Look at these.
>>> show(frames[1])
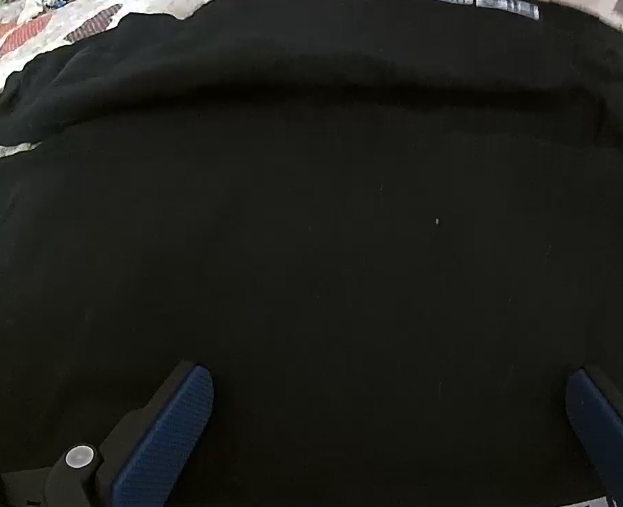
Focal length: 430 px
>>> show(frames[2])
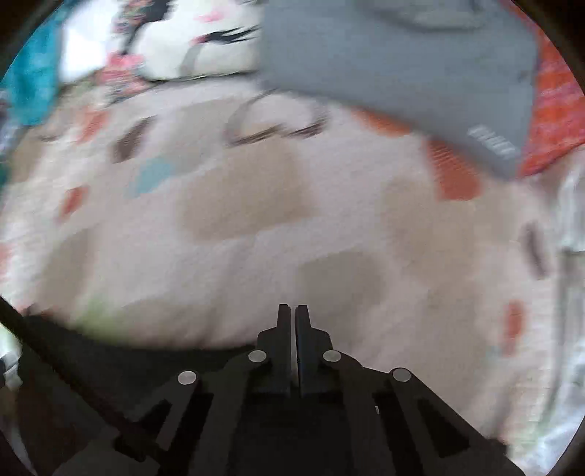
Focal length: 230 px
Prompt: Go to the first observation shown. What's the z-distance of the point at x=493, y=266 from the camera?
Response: About 0.123 meters.

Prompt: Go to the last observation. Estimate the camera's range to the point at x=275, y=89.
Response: About 0.226 meters.

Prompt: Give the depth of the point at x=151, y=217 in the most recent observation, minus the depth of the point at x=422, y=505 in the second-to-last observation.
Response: 0.080 meters.

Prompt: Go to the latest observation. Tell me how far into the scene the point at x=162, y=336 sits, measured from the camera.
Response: About 0.131 meters.

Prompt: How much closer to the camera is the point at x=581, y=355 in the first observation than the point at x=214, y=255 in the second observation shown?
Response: 0.052 meters.

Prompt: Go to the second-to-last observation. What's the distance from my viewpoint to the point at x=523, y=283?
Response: About 0.118 meters.

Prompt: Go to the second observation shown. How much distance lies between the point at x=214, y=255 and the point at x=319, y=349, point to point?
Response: About 0.102 meters.

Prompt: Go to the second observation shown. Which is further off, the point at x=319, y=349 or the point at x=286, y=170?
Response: The point at x=286, y=170.

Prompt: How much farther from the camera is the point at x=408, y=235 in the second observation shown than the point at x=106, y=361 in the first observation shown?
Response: 0.035 meters.

